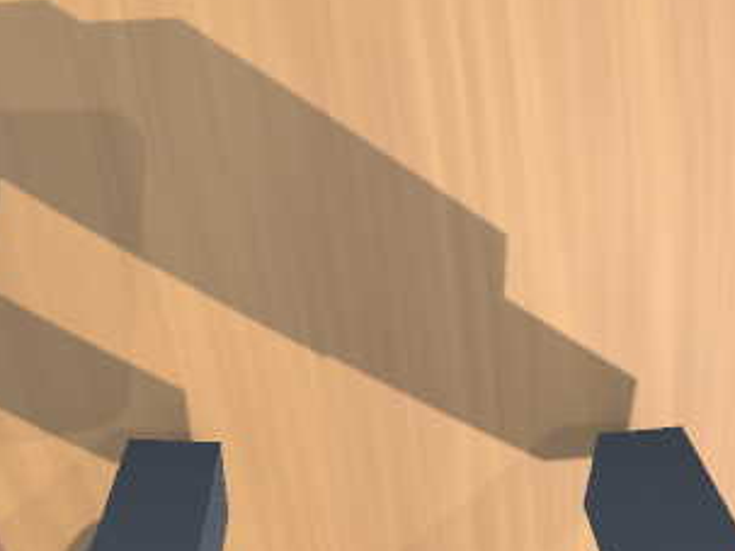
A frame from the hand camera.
- Compare the depth of the spot at (289, 91) and the spot at (377, 513); which is closer to the camera?
A. the spot at (377, 513)
B. the spot at (289, 91)
- B.
- Camera-to-spot at (682, 42) range?
A. 46.2 cm
B. 99.0 cm
C. 21.6 cm
D. 10.1 cm
- D.
- From this vantage point, how far off is the spot at (665, 311)?
A. 23.3 cm
B. 11.8 cm
- B.
